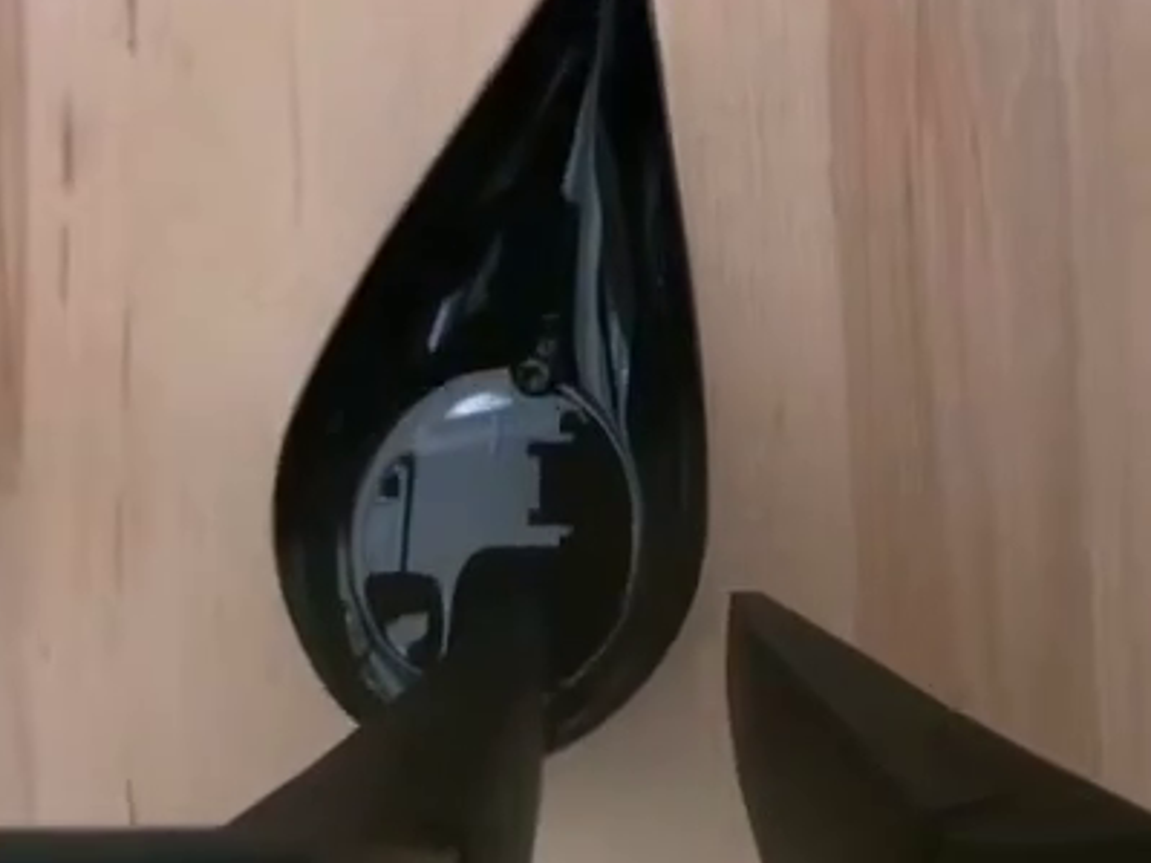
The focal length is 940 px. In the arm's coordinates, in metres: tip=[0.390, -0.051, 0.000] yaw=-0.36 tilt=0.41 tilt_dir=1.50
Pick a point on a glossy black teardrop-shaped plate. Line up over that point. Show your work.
Glossy black teardrop-shaped plate: at (506, 440)
Spot straight below the gripper: (646, 634)
Gap right in the picture ~ -0.013 m
Gap up in the picture ~ 0.022 m
Picture right, in the arm's axes = (cos(yaw), sin(yaw)) = (cos(-0.36), sin(-0.36)) = (0.936, -0.352)
Picture up, in the arm's axes = (-sin(yaw), cos(yaw)) = (0.352, 0.936)
Move = gap right * picture right + gap up * picture up = -0.013 * (0.936, -0.352) + 0.022 * (0.352, 0.936) = (-0.004, 0.025) m
Target = tip + move = (0.390, -0.051) + (-0.004, 0.025) = (0.386, -0.026) m
Distance to move = sqrt((-0.004)**2 + 0.025**2) = 0.025 m
Lined up to begin with (within 0.02 m)? 0.025 >= 0.02, so no
